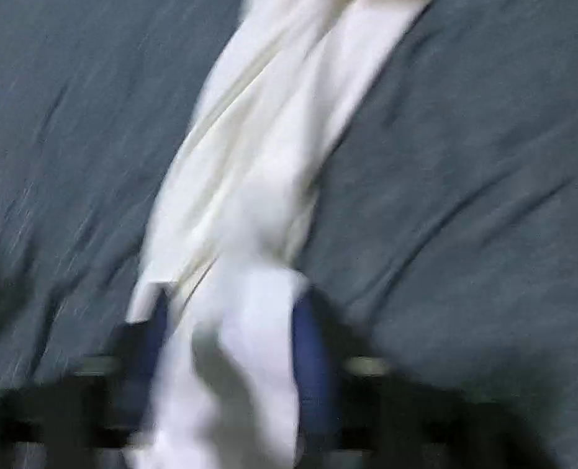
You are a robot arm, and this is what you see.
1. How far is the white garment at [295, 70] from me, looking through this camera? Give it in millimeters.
Approximately 226 millimeters
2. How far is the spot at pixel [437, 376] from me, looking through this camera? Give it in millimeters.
Approximately 180 millimeters
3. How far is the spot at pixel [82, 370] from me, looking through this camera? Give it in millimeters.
Approximately 74 millimeters
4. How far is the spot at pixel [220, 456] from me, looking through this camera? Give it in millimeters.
Approximately 105 millimeters
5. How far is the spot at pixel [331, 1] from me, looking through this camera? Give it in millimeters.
Approximately 247 millimeters
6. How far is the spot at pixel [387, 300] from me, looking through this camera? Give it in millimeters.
Approximately 204 millimeters
